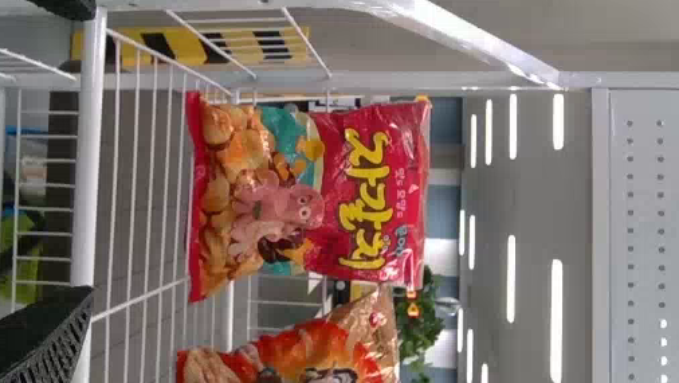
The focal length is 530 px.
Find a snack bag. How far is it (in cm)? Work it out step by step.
Position in the image: (316, 191)
Opposite edges: (193, 197), (424, 197)
Span in the image = 424 - 193 = 231 px
Physical span: about 20.8 cm
Depth = focal length * physical span / span in the image = 530 * 20.8 / 231 = 47.7 cm
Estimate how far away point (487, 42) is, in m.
0.371
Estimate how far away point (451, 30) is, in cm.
32.9
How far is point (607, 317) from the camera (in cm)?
46.7
